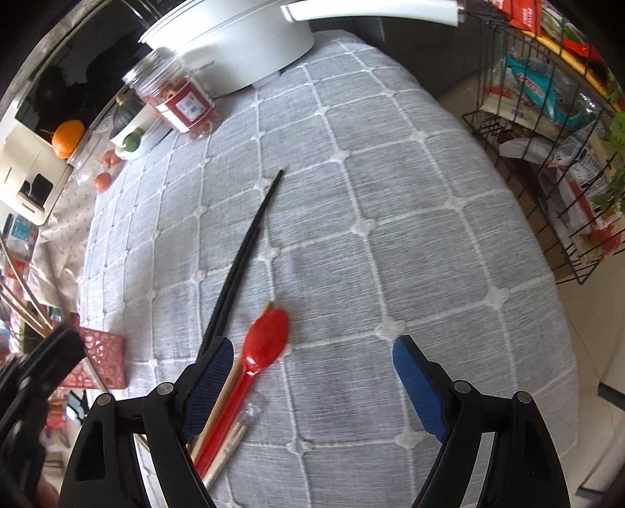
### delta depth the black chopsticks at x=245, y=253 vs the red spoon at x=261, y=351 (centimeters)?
3.8 cm

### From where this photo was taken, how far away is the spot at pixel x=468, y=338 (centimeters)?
11.8 cm

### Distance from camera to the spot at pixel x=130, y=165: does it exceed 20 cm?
yes

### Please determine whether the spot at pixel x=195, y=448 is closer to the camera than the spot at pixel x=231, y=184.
yes

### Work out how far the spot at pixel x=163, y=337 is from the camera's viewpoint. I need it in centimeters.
19.1 cm

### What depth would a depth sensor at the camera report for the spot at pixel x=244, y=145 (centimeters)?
22.2 cm

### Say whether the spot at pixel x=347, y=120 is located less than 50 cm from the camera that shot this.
yes

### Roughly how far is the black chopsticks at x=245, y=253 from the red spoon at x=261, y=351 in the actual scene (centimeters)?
7.8 cm

